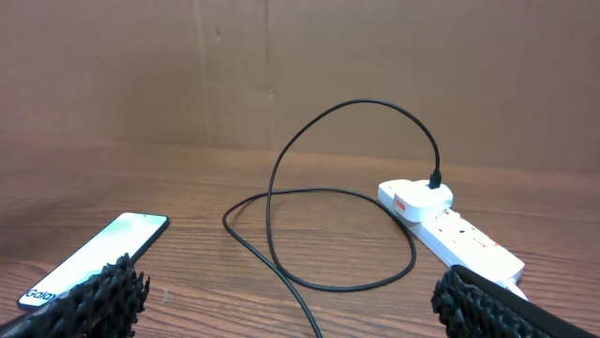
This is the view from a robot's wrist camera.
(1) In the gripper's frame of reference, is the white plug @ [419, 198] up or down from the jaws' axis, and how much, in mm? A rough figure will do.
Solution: down: 119 millimeters
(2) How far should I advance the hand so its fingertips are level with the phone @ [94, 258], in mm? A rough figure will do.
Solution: 199 millimeters
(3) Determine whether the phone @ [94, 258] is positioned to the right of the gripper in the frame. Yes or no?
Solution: no
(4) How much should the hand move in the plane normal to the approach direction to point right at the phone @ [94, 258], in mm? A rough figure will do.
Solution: left: 236 millimeters, down: 168 millimeters
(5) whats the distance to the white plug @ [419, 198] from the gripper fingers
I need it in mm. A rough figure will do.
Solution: 319 millimeters
